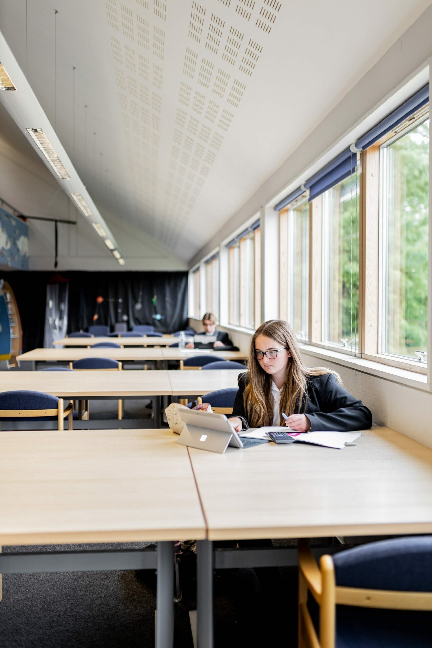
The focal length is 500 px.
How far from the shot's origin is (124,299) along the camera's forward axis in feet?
43.5

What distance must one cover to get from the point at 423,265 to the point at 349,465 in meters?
1.11

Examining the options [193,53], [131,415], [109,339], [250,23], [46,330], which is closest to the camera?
[250,23]

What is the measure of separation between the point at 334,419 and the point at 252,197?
11.8ft

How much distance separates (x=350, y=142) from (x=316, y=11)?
30.5 inches

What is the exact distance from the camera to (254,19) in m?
2.56

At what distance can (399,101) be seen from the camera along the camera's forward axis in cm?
227

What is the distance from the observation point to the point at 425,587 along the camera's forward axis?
989 mm

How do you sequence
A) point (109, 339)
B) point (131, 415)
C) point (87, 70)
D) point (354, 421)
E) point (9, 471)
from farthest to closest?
point (109, 339) > point (131, 415) > point (87, 70) > point (354, 421) > point (9, 471)

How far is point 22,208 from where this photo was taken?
12.8 m

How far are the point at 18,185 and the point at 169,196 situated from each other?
6.85m

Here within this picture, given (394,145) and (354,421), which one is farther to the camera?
(394,145)

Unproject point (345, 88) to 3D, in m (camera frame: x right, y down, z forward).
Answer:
(0.70, -1.26, 2.70)

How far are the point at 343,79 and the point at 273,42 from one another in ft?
1.36

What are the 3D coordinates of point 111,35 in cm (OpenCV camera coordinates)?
(-79, -218, 380)

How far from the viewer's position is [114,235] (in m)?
13.3

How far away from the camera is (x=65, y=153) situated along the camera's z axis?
14.7ft

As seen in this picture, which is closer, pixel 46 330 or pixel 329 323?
pixel 329 323

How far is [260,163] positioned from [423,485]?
337cm

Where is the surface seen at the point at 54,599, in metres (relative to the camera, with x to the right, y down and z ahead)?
(-0.68, 1.17, 2.12)

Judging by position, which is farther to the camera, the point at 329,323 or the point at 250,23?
the point at 329,323

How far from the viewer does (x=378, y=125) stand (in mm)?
2533

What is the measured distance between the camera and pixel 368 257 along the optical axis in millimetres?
2787
